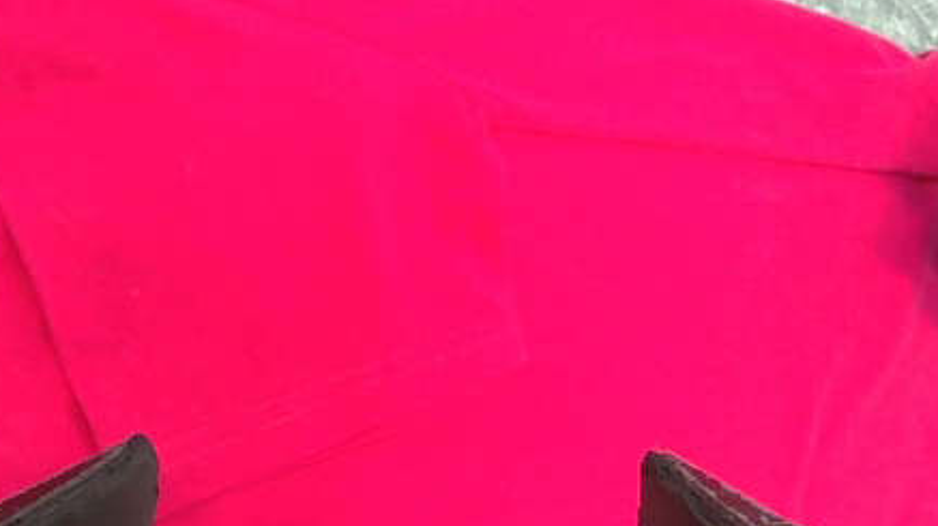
Operator: Give me the side offset to the t-shirt seen at <342, 179>, measured from the fingertips. In centimeters, please.
Robot: left 3
Operator: How far away does the t-shirt seen at <342, 179> sit from the point where this was shot in centimeters? Just the number.
Robot: 31
